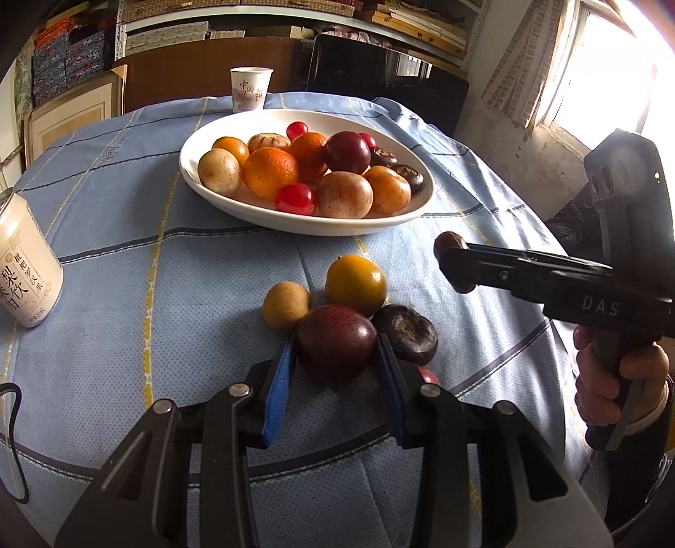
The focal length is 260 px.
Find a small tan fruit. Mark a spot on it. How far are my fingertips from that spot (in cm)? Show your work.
Where the fingertips would meet: pixel (333, 345), depth: about 13.1 cm
Small tan fruit: pixel (286, 304), depth: about 13.0 cm
Forward = object depth - fingertip depth = 13.0 - 13.1 = -0.1 cm
Right of the fingertips: about -2.4 cm
Down from the fingertips: about -2.1 cm
Total distance = sqrt(forward^2 + right^2 + down^2) = sqrt((-0.1)^2 + (-2.4)^2 + (-2.1)^2) = 3.2 cm
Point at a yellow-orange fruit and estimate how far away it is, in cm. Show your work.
Pixel: (355, 285)
Edge pixels: (326, 274), (386, 294)
Size in the image = sqrt((386 - 326)^2 + (294 - 274)^2) = 63 px
Real size: about 3.6 cm
Distance = focal length * real size / size in the image = 260 * 3.6 / 63 = 14.9 cm
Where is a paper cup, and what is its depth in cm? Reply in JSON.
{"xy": [252, 89], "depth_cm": 32.1}
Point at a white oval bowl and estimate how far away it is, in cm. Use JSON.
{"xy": [242, 208], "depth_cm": 15.0}
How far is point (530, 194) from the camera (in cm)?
107.5
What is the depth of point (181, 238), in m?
0.168
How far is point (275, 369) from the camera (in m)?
0.090
